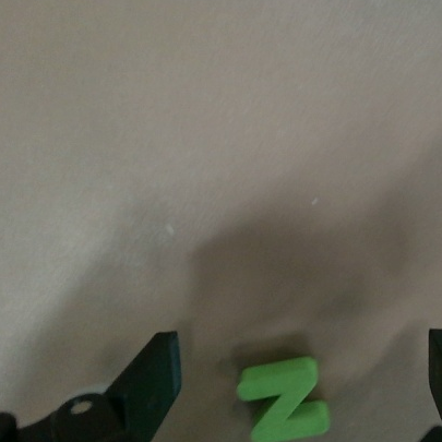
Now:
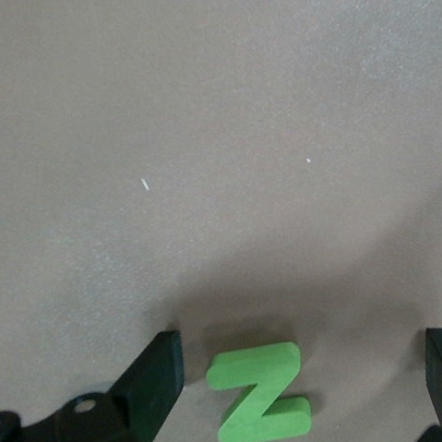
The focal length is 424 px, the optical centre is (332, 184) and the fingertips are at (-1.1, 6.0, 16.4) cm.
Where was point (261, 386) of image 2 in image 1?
[284, 396]
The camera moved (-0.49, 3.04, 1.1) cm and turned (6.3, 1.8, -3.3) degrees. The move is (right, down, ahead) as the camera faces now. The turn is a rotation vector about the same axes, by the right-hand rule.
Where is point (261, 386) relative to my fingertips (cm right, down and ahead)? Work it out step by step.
Same point in image 1: (284, 396)
Lens distortion: small
Corrected for the turn = (284, 396) rotated by (-6.3, -1.8, 3.3) degrees = (252, 455)
Disparity in y = 455 − 386 = 69 px
Pixels from centre = 455 − 184 = 271 px
Depth = (focal length × move down − pixels from centre × move ahead) ÷ disparity = (424 × 3.04 − 271 × 1.1) ÷ 69 = (1288.96 − 298.1) ÷ 69 = 990.86 ÷ 69 = 14.4 cm
Right of the camera = (x − centre x) × depth ÷ focal length = (261 − 332) × 14.4 ÷ 424 = -2.4 cm
Down from the camera = (y − centre y) × depth ÷ focal length = (386 − 184) × 14.4 ÷ 424 = 6.9 cm
From the fingertips = (right, down, depth) − fingertips = (-2.4, 6.9, 14.4) − (-1.1, 6.0, 16.4) = (-1.3, 0.9, -2.0) cm
Between the fingers? yes
